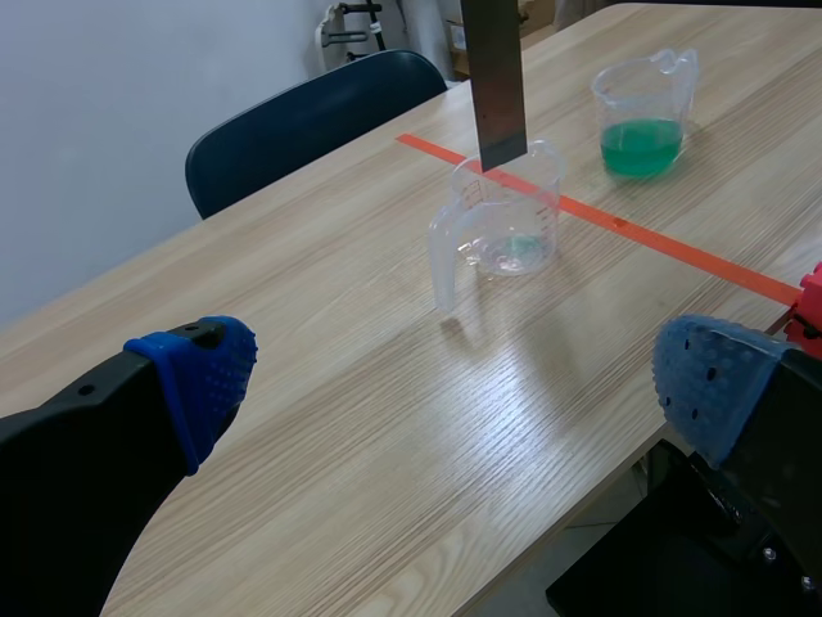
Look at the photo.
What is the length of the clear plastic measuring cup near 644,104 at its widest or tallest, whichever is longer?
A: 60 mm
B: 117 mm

B: 117 mm

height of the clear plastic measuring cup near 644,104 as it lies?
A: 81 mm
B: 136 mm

A: 81 mm

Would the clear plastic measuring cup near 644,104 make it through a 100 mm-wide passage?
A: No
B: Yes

B: Yes

